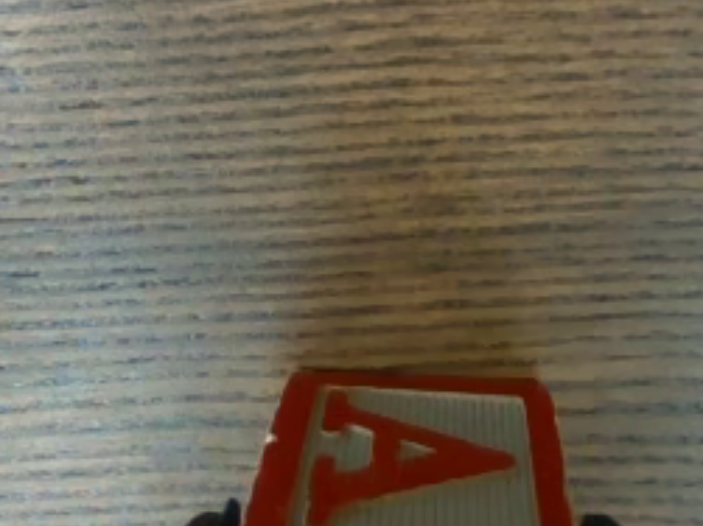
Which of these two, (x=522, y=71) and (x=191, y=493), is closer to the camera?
(x=522, y=71)

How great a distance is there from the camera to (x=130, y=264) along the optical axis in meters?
0.101

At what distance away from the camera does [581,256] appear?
0.095 metres

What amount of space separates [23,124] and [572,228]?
5.8 cm

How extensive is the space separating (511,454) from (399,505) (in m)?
0.014

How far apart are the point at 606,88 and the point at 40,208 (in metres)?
0.060

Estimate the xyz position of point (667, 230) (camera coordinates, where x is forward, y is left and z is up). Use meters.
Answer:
(0.093, -0.033, 0.003)

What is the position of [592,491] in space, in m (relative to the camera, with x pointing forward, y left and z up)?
(0.109, -0.029, -0.027)

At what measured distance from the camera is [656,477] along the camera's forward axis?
4.21 inches

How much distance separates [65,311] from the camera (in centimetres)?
10.5

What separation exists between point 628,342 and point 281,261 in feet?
0.129

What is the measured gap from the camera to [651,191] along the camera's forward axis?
3.60 inches

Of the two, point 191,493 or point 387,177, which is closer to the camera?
point 387,177

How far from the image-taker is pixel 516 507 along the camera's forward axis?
8.7cm

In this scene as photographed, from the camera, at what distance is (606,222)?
0.093 meters

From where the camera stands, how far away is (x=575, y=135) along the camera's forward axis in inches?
3.53

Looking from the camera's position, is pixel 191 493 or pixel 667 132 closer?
pixel 667 132

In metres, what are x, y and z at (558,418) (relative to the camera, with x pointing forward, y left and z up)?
(0.105, -0.024, -0.018)

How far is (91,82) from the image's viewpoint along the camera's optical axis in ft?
0.303

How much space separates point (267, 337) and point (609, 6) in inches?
2.00
